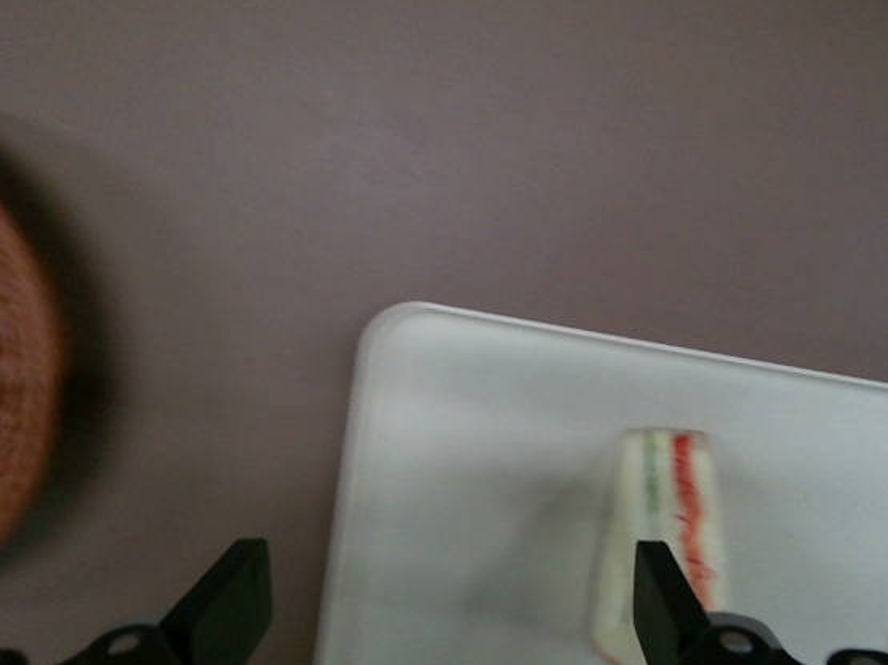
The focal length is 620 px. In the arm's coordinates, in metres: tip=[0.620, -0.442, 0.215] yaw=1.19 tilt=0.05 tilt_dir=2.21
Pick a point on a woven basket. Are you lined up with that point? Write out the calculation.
Woven basket: at (24, 341)
Where the gripper would land: (472, 392)
Error right in the picture ≈ -0.217 m
Error up in the picture ≈ 0.042 m
Picture right, in the arm's axes = (cos(yaw), sin(yaw)) = (cos(1.19), sin(1.19)) = (0.372, 0.928)
Picture up, in the arm's axes = (-sin(yaw), cos(yaw)) = (-0.928, 0.372)
Move = error right * picture right + error up * picture up = -0.217 * (0.372, 0.928) + 0.042 * (-0.928, 0.372) = (-0.120, -0.186) m
Goal = tip + move = (0.620, -0.442) + (-0.120, -0.186) = (0.500, -0.628) m
Distance to move = sqrt((-0.120)^2 + (-0.186)^2) = 0.221 m
Lined up (within 0.02 m)? 0.221 >= 0.02, so no
